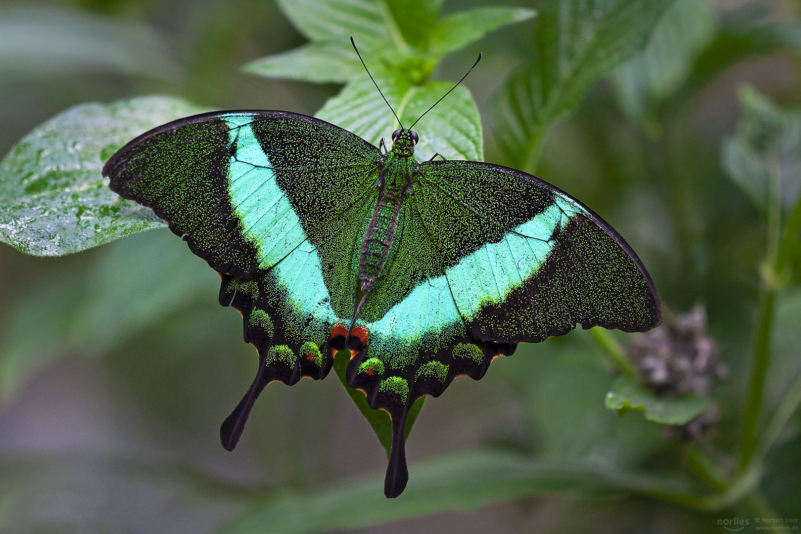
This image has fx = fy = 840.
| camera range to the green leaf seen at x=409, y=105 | 5.5in. |
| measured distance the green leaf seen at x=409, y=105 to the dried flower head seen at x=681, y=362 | 2.7in. |
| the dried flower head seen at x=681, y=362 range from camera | 6.1in. |
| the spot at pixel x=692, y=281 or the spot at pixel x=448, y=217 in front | The spot at pixel x=448, y=217. |
